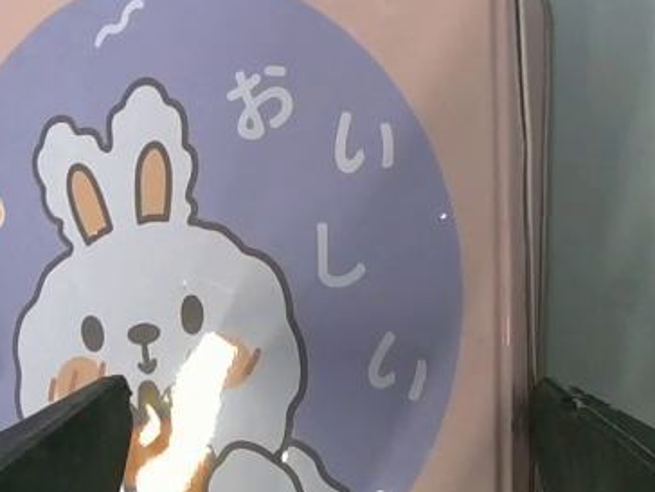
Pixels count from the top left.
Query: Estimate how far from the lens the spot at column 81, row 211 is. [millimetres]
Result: 187 millimetres.
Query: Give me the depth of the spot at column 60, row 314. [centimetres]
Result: 18.6 centimetres.
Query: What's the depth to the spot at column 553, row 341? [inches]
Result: 7.3 inches.
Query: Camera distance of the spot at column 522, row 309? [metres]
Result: 0.138 metres.
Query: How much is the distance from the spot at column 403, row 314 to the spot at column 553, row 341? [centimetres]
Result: 6.1 centimetres.
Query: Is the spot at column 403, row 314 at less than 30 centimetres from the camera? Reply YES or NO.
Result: YES.
